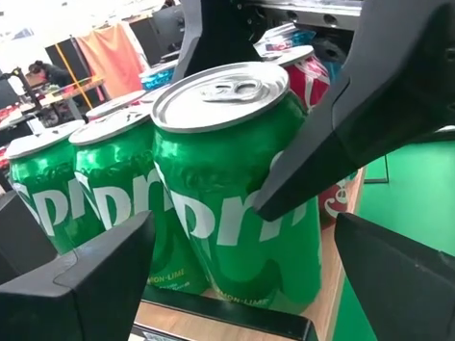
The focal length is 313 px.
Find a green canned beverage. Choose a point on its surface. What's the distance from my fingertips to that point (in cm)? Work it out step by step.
Where the fingertips would meet: pixel (246, 224), depth ≈ 11.0 cm
Green canned beverage: pixel (229, 187), depth ≈ 11.6 cm
Ahead = object depth - fingertip depth = 11.6 - 11.0 = 0.6 cm
Right of the fingertips ≈ -0.6 cm
Down from the fingertips ≈ -1.3 cm
Straight-line distance = √(ahead² + right² + down²) = √(0.6² + (-0.6)² + (-1.3)²) = 1.6 cm
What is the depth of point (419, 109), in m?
0.10
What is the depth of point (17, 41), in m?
4.51
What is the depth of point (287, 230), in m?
0.14
